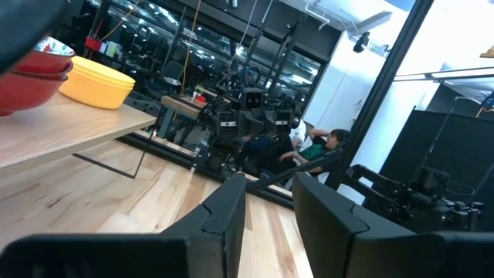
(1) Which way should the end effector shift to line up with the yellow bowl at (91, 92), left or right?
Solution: The answer is left.
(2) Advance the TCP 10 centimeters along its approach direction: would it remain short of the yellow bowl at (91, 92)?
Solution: Yes.
